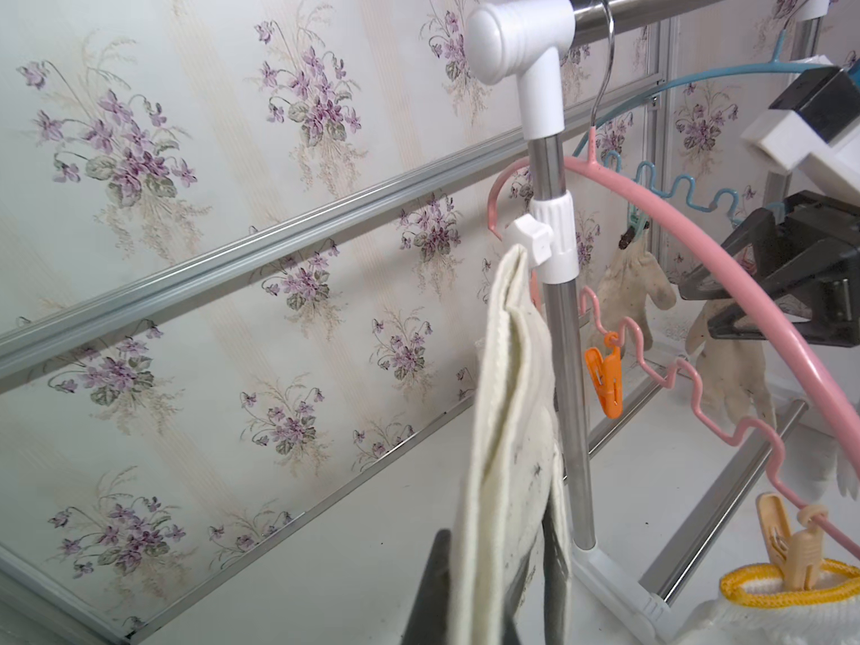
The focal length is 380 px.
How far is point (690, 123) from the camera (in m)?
0.771
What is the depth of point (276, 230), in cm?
45.2
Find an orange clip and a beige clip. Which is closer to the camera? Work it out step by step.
Orange clip: pixel (605, 367), depth ≈ 30.3 cm
Beige clip: pixel (793, 550), depth ≈ 19.6 cm
Depths: 19.6 < 30.3
Answer: beige clip
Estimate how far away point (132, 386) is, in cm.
45.8
